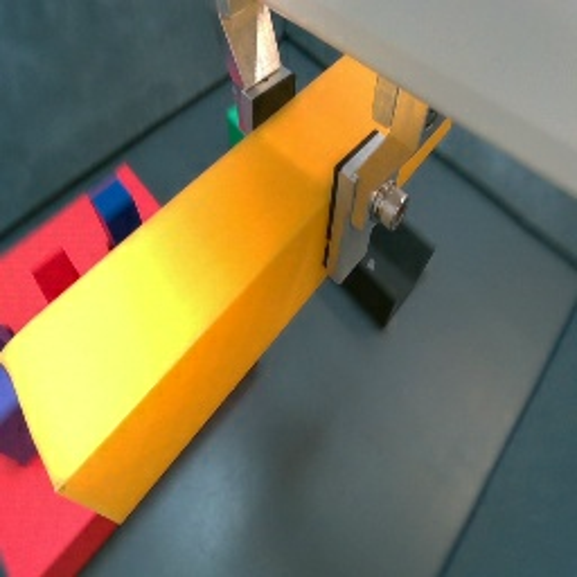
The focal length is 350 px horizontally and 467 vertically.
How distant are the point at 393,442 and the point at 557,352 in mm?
203

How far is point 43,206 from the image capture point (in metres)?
0.46

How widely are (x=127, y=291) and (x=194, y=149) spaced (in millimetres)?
448

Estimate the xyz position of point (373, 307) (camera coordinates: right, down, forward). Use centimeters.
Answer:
(10.2, 1.4, 39.3)

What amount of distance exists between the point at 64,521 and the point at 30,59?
411mm

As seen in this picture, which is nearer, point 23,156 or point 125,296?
point 125,296

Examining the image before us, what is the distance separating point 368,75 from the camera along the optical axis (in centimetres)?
14.4

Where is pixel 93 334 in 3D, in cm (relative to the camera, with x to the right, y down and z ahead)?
(-5.0, 0.9, 9.3)

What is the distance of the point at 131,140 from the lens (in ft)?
1.68

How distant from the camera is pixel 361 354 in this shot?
384 millimetres

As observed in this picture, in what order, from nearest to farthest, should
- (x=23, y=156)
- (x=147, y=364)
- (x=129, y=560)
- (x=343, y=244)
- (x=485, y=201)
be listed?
1. (x=147, y=364)
2. (x=343, y=244)
3. (x=129, y=560)
4. (x=23, y=156)
5. (x=485, y=201)

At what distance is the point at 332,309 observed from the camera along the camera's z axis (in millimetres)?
406

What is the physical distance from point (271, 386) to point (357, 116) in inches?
10.54

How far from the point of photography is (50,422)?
83mm

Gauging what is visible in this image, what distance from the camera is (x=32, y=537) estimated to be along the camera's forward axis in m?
0.26

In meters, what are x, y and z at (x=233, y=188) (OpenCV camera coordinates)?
(-0.016, -0.025, 0.115)

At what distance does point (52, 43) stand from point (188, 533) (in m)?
0.47

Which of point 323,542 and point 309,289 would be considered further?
point 323,542

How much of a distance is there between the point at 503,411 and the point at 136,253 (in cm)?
38.8

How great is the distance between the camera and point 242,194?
114 millimetres

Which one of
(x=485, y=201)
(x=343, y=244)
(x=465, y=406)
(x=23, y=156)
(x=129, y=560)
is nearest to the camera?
(x=343, y=244)

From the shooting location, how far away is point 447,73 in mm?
54

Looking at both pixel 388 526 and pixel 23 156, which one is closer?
pixel 388 526
